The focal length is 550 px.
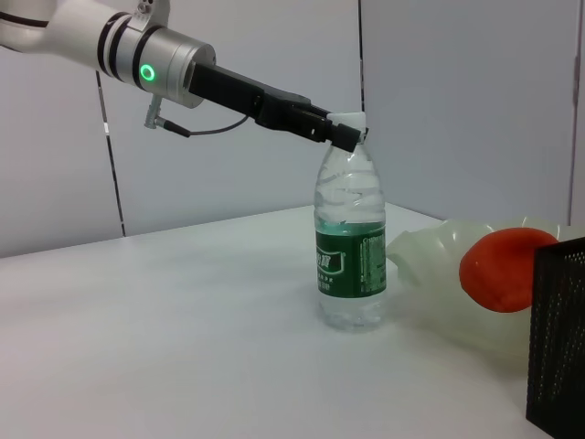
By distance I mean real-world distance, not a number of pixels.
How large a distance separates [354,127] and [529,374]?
21.6 centimetres

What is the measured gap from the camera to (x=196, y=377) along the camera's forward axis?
41.6 cm

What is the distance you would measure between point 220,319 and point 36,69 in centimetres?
47.0

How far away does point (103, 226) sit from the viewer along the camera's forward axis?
0.829 m

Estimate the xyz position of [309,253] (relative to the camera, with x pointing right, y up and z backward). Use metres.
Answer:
(0.013, -0.040, -0.677)

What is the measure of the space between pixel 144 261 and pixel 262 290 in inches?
7.70

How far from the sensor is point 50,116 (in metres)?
0.769

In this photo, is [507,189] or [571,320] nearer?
[571,320]

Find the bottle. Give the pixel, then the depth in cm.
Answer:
[351, 247], 44.1 cm

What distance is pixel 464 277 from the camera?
0.481 meters

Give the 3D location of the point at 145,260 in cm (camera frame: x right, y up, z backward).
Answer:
(-19.1, -4.9, -69.2)

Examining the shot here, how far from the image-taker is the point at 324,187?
0.443 meters

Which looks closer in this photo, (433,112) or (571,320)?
(571,320)

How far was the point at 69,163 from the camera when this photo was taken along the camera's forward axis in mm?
791

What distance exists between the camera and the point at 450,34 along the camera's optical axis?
0.698 meters

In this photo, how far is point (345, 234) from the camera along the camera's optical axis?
0.440 m

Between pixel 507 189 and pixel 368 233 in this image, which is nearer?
pixel 368 233

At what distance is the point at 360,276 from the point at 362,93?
0.526 m
